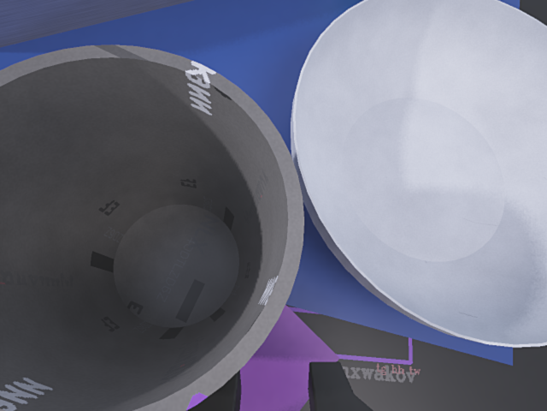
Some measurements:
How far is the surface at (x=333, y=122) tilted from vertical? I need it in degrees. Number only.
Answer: 61
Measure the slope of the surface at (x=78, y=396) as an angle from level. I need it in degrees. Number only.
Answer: 90
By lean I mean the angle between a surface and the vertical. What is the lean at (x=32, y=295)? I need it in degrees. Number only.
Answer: 2
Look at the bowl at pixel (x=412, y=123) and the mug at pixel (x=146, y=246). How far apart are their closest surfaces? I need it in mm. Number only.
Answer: 23
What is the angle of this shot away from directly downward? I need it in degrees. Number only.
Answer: 18
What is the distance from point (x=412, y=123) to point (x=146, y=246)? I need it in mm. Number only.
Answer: 183
